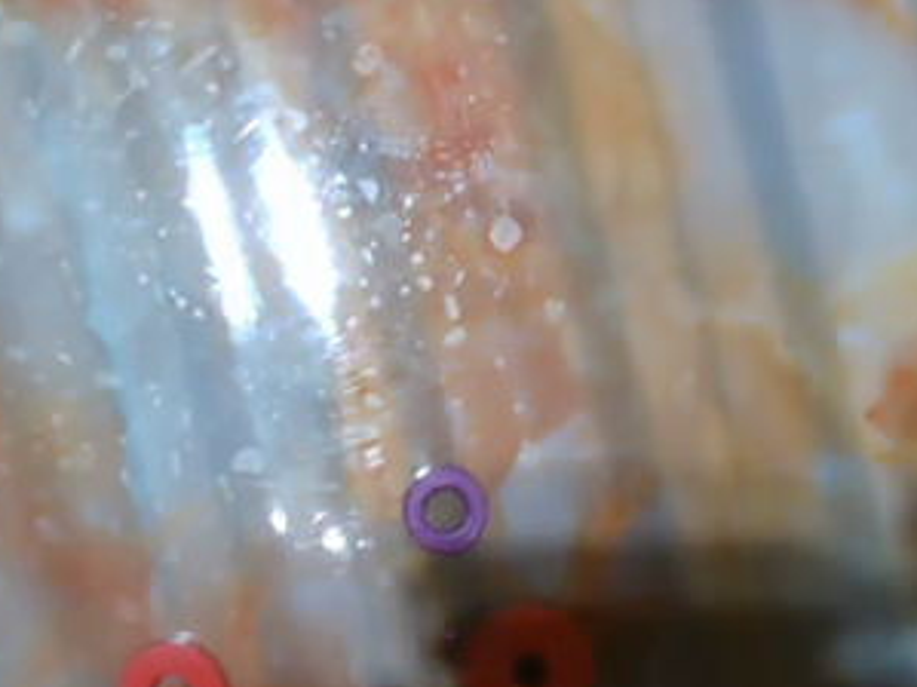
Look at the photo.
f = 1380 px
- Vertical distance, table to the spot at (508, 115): 0.000m
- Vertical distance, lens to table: 0.321m
